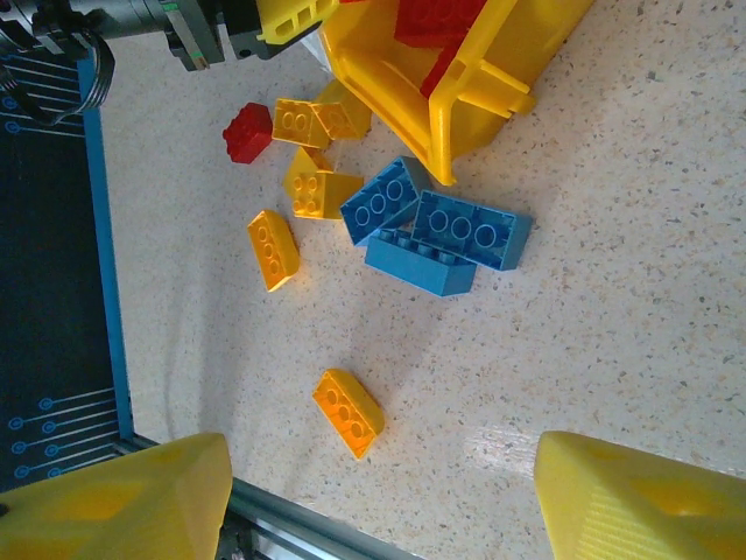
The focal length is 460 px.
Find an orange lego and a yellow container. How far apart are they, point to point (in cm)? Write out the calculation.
Orange lego: pixel (346, 412), depth ≈ 33.9 cm
Yellow container: pixel (467, 83), depth ≈ 19.7 cm
Difference in the image plane ≈ 19.2 cm
Depth difference = 33.9 − 19.7 = 14.2 cm
Distance = √(difference in the image plane² + depth difference²) = √(19.2² + 14.2²) = 23.9 cm
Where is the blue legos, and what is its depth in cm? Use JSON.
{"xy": [443, 233], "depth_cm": 27.2}
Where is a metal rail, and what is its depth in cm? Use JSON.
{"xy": [290, 526], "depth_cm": 43.9}
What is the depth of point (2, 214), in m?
0.68
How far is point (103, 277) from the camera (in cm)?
77.4
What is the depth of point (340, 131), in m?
0.34
